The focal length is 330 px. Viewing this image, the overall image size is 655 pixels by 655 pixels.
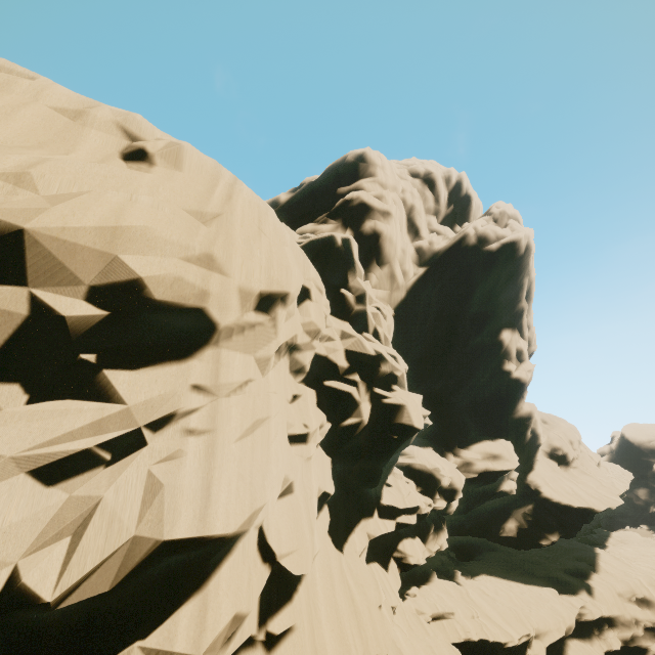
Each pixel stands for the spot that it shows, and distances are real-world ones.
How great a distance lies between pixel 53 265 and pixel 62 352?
1.23 meters

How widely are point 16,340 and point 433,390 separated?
29.7 metres

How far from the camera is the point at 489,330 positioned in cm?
3058

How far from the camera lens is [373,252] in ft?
74.6

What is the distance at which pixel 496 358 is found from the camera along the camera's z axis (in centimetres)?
3069

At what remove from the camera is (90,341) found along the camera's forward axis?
192 inches

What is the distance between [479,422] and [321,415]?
2438 centimetres

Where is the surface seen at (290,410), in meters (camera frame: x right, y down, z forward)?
(-1.19, 2.66, 10.45)

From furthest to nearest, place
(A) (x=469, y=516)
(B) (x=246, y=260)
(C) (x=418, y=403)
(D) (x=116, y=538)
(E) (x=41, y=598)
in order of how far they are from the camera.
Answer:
1. (A) (x=469, y=516)
2. (C) (x=418, y=403)
3. (B) (x=246, y=260)
4. (D) (x=116, y=538)
5. (E) (x=41, y=598)

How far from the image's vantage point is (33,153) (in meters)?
5.88

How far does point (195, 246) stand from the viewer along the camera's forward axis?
6.07 meters

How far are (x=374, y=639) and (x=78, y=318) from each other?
11849 mm

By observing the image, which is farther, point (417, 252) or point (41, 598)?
point (417, 252)

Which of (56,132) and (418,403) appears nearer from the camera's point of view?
(56,132)

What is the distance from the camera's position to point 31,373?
4500 mm

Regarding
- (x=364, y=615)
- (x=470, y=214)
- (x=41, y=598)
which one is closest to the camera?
(x=41, y=598)

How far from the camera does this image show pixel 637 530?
6488cm

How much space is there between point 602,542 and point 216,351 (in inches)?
2451

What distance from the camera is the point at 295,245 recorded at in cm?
1227

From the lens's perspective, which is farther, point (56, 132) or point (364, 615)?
point (364, 615)

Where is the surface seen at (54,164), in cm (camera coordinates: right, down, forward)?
(-455, -272, 546)

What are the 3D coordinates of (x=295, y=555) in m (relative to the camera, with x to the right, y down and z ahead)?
(-0.77, 5.42, 7.80)

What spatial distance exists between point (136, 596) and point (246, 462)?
8.23ft
